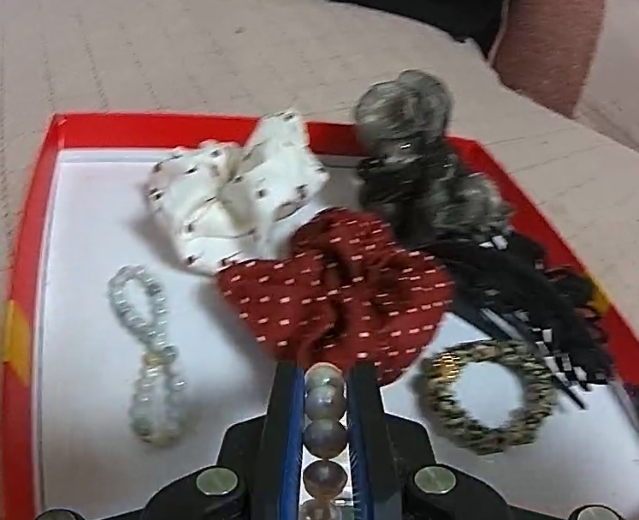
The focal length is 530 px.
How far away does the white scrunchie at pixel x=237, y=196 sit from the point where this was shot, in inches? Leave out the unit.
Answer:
8.0
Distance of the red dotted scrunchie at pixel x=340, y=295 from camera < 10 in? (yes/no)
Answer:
Yes
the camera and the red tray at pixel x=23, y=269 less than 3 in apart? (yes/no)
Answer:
No
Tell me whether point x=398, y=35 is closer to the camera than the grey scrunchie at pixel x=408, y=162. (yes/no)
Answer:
No
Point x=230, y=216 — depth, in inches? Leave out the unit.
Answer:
8.3
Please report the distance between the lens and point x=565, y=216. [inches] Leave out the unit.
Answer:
14.4
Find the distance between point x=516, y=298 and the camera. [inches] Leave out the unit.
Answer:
9.1
